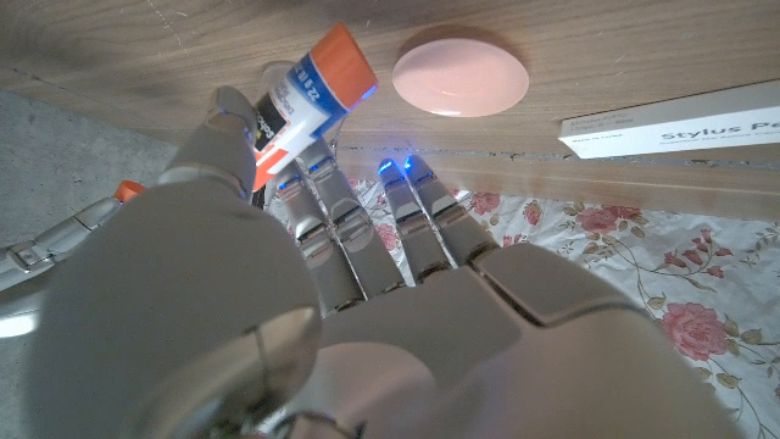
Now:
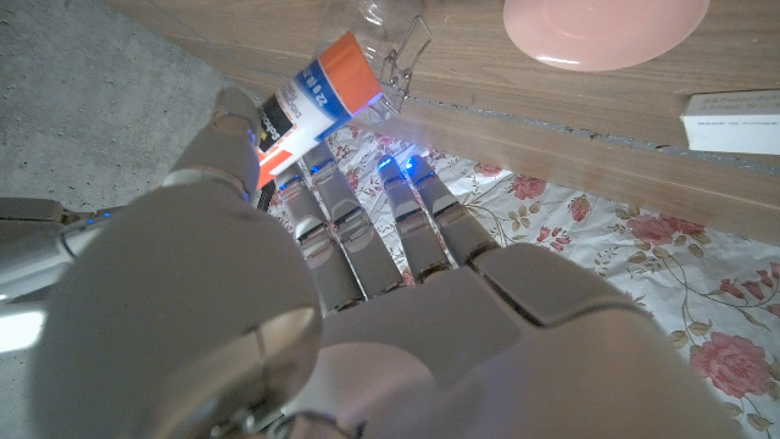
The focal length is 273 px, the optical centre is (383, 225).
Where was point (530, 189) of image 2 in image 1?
[487, 204]
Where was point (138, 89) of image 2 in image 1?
[107, 181]
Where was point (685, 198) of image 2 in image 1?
[611, 190]
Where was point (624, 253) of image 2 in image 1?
[579, 246]
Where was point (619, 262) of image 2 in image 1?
[577, 256]
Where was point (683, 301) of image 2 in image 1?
[637, 280]
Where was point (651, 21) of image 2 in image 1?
[500, 82]
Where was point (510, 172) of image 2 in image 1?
[467, 192]
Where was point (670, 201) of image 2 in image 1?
[602, 194]
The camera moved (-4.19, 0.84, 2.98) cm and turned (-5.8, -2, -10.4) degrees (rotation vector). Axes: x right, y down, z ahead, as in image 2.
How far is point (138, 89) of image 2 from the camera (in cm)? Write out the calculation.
In image 1: (107, 181)
Lens distortion: small, but non-square pixels can throw off triangulation
Depth ≈ 64.1 cm
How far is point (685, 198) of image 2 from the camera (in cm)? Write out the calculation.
In image 1: (611, 190)
Lens distortion: small
With the camera's turn undone = (611, 190) rotated by (5.8, 2, 10.4) degrees = (635, 205)
Disparity in x = 635 − 685 = -50 px
Pixels from centre = 635 − 383 = 252 px
Depth = (focal length × move right − pixels from centre × move ahead) ÷ disparity = (273 × (-4.19) − 252 × 2.98) ÷ (-50) = (-1143.87 − 750.96) ÷ (-50) = -1894.83 ÷ (-50) = 37.9 cm
